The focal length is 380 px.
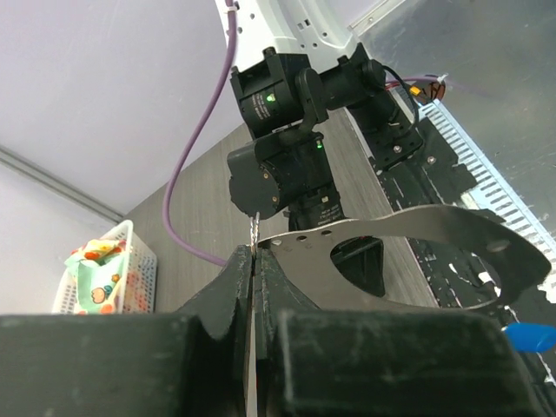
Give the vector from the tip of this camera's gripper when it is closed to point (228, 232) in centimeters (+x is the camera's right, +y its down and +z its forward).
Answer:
(-8.7, 2.8, 58.0)

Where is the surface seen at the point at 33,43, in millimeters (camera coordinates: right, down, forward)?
(-490, -332, 721)

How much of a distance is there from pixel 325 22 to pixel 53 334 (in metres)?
0.50

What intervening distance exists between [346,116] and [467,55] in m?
0.20

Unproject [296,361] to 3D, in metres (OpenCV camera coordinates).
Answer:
(0.002, 0.014, 0.033)

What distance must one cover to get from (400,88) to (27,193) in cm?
89.0

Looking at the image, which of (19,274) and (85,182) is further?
(85,182)

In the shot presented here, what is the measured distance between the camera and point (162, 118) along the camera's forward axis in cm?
88.3

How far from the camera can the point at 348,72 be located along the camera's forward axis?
0.49 metres

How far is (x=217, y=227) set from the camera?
756 millimetres

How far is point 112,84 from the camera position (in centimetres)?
80.6

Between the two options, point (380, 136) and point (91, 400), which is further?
point (380, 136)

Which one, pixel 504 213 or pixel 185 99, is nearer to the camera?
pixel 504 213

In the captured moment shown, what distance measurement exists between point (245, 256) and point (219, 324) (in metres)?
0.06

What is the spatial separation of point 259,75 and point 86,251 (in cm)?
60.9

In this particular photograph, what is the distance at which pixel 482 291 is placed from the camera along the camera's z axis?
405mm

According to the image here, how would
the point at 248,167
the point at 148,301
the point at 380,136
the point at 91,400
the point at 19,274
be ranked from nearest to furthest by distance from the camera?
1. the point at 91,400
2. the point at 248,167
3. the point at 380,136
4. the point at 148,301
5. the point at 19,274

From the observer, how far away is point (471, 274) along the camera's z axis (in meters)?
0.42

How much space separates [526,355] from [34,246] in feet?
3.10

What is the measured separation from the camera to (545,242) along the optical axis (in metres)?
0.39

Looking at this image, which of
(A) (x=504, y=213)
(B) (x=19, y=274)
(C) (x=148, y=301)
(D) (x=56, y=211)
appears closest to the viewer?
(A) (x=504, y=213)

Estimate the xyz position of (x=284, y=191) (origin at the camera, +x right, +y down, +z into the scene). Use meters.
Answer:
(0.005, -0.015, 0.330)

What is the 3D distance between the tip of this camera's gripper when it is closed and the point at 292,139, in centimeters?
22.8

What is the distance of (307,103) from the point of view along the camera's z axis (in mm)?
361

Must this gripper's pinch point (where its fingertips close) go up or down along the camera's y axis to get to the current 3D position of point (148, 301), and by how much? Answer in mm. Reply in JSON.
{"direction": "down", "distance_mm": 166}

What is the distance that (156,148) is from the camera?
0.94 metres

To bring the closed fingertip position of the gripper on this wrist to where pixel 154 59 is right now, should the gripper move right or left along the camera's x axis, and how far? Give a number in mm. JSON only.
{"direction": "left", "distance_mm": 252}
